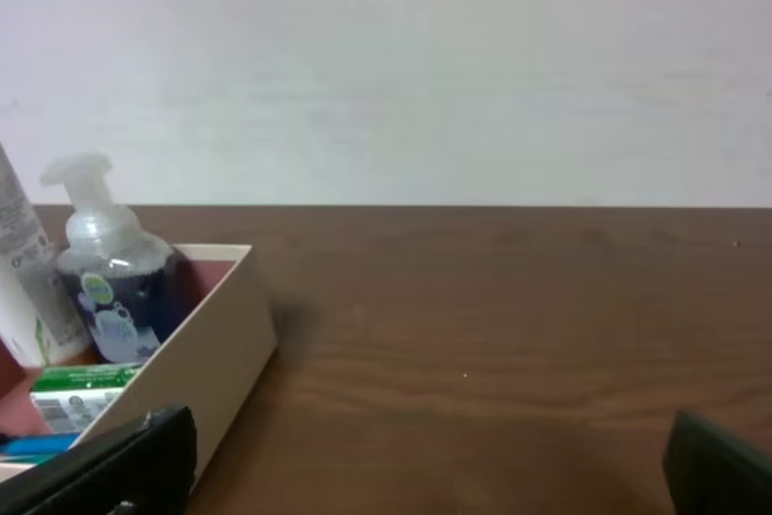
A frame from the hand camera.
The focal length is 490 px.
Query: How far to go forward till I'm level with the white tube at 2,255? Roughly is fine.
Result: 0.21 m.
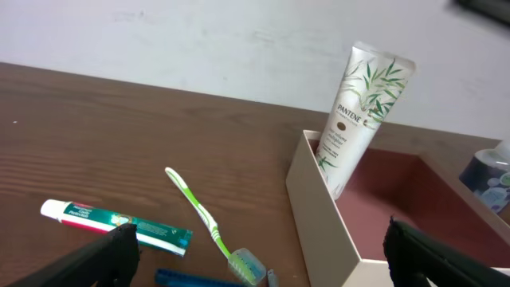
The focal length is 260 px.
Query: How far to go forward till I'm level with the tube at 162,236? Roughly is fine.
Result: 0.12 m.
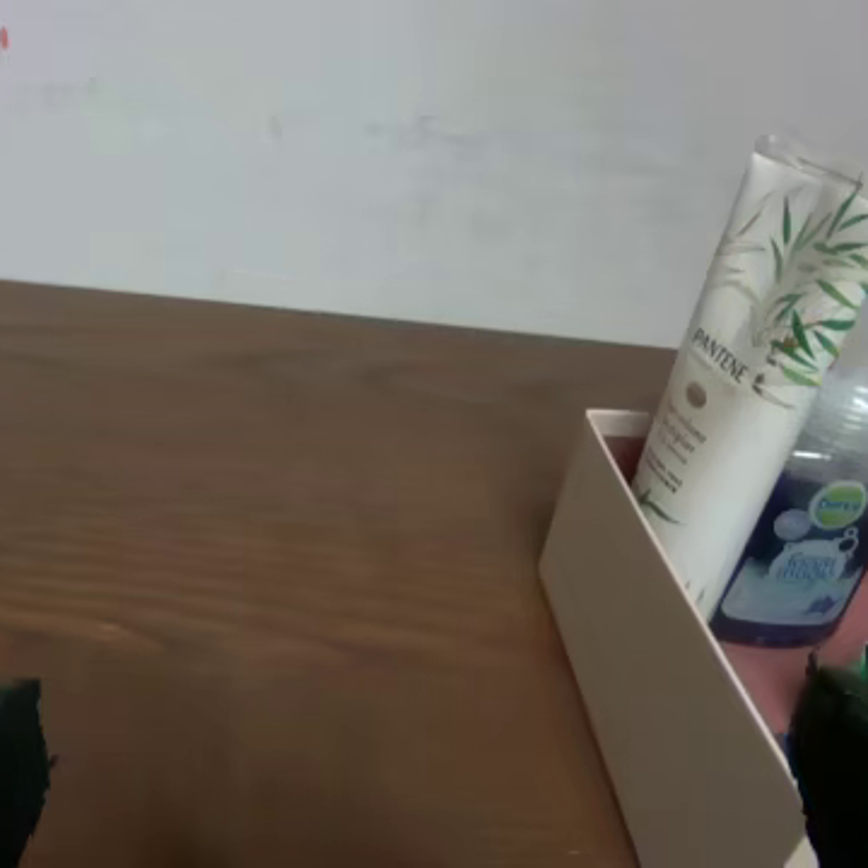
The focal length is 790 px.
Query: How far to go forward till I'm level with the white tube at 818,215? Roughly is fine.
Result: 0.18 m.
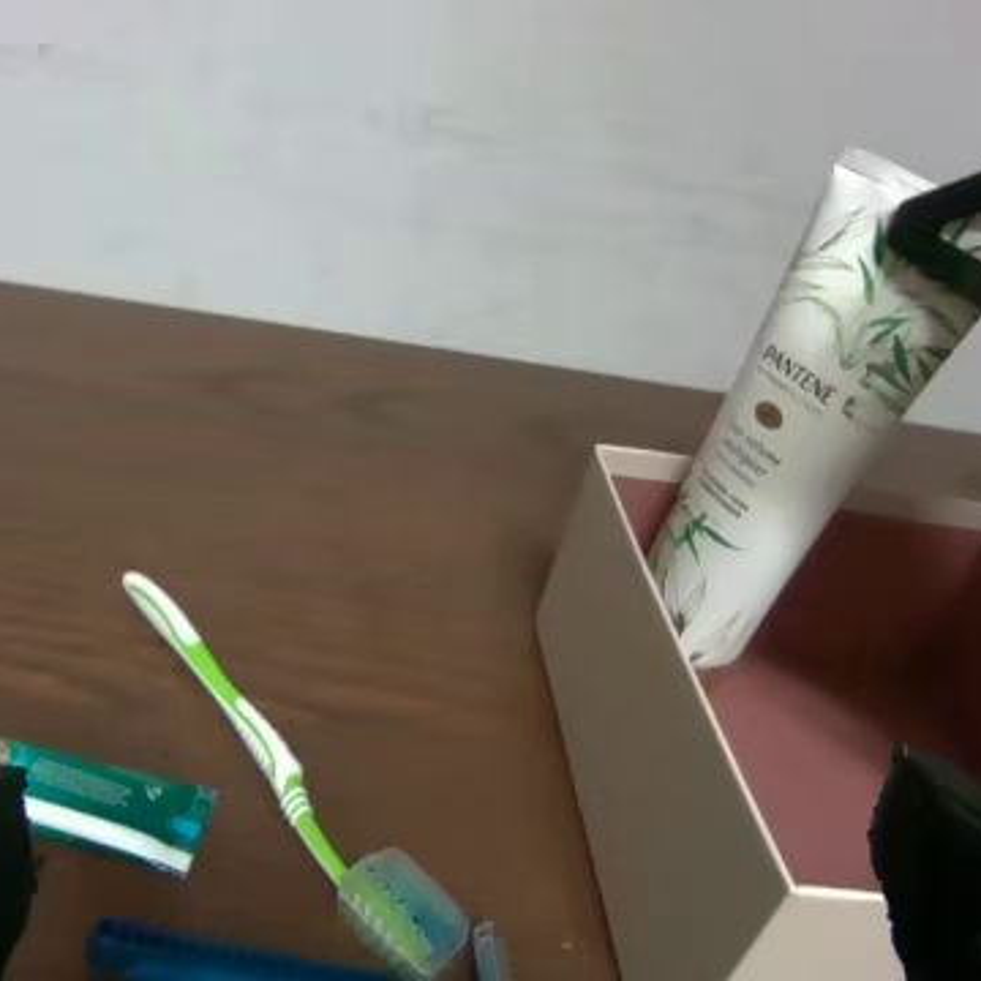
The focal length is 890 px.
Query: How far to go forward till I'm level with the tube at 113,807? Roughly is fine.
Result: 0.12 m.
